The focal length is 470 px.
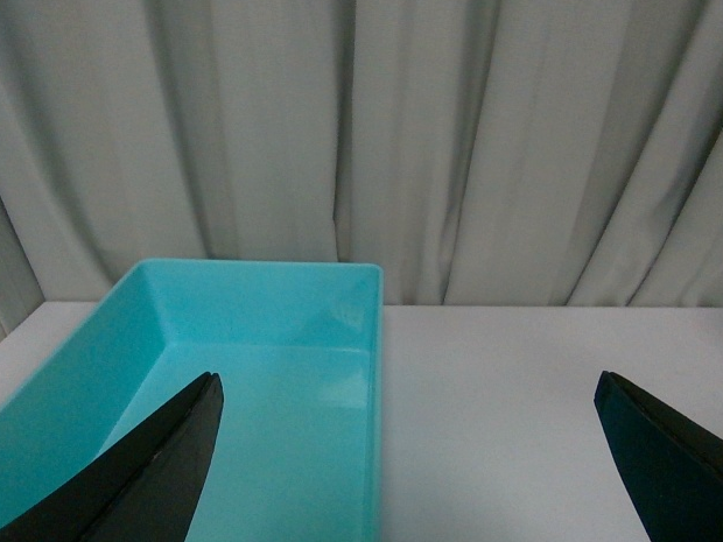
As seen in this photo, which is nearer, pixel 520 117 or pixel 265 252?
pixel 520 117

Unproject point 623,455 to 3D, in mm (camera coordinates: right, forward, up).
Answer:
(52, 92, -37)

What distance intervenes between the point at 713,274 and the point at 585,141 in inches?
10.05

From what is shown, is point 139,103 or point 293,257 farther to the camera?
point 293,257

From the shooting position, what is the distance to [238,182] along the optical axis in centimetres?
46.8

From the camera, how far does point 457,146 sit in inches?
18.23

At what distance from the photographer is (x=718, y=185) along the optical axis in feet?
1.552

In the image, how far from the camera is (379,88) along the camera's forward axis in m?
0.413

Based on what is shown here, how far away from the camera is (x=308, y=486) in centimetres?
35.6

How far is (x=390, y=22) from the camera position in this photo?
15.18 inches

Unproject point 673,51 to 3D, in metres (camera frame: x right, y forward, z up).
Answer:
(0.286, 0.426, 0.201)

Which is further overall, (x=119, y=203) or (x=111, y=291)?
(x=119, y=203)

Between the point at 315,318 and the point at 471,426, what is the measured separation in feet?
0.594

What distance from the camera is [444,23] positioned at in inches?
15.61

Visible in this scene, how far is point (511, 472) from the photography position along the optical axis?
37.5 centimetres

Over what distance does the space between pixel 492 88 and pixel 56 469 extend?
0.466 m

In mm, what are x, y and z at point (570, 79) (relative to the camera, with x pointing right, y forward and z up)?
(188, 418, 172)

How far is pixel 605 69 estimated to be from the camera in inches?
16.43

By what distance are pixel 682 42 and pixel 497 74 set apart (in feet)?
0.568

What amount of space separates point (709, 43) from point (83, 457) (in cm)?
62.1

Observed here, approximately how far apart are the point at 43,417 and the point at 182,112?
289mm
